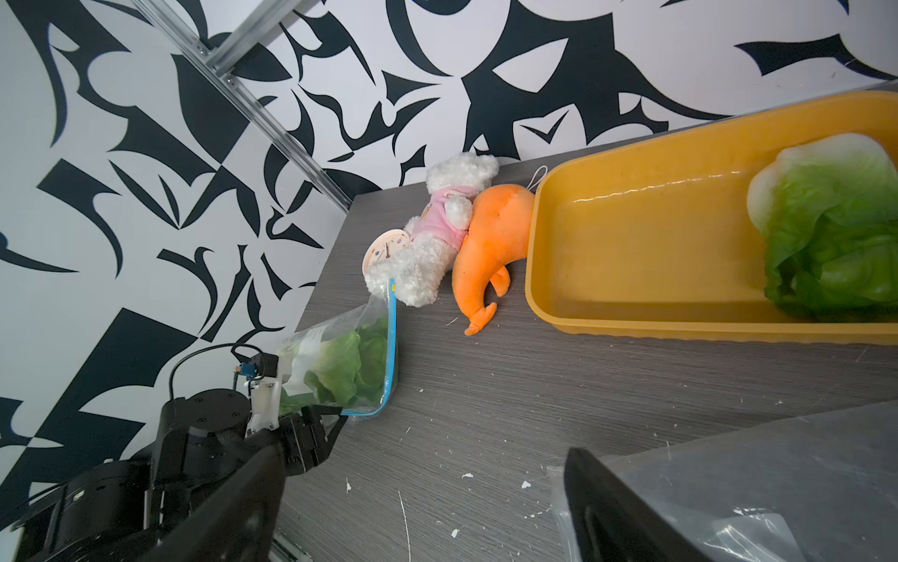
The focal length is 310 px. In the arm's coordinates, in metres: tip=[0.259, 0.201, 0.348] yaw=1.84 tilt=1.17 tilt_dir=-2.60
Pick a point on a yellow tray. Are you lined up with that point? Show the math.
Yellow tray: pixel (647, 260)
Going straight down, the gripper lands at: (604, 511)
Gap right in the image ≈ 0.125 m
Gap up in the image ≈ 0.251 m
Image right, in the arm's axes = (cos(yaw), sin(yaw)) = (cos(1.84), sin(1.84)) = (-0.266, 0.964)
Image up, in the arm's axes = (-sin(yaw), cos(yaw)) = (-0.964, -0.266)
Move = gap right · image right + gap up · image up = 0.125 · (-0.266, 0.964) + 0.251 · (-0.964, -0.266) = (-0.275, 0.054) m
Target = tip + move = (0.259, 0.201) + (-0.275, 0.054) = (-0.016, 0.255) m
Distance to move = √((-0.275)² + 0.054²) = 0.280 m
Lined up (within 0.02 m)? 0.280 ≥ 0.02, so no
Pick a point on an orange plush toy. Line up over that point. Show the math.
Orange plush toy: pixel (494, 244)
Going straight down, the gripper lands at: (604, 511)
Gap right in the image ≈ -0.051 m
Gap up in the image ≈ 0.301 m
Image right, in the arm's axes = (cos(yaw), sin(yaw)) = (cos(1.84), sin(1.84)) = (-0.266, 0.964)
Image up, in the arm's axes = (-sin(yaw), cos(yaw)) = (-0.964, -0.266)
Move = gap right · image right + gap up · image up = -0.051 · (-0.266, 0.964) + 0.301 · (-0.964, -0.266) = (-0.277, -0.129) m
Target = tip + move = (0.259, 0.201) + (-0.277, -0.129) = (-0.018, 0.072) m
Distance to move = √((-0.277)² + (-0.129)²) = 0.306 m
Lined up before the move (within 0.02 m)? 0.306 ≥ 0.02, so no
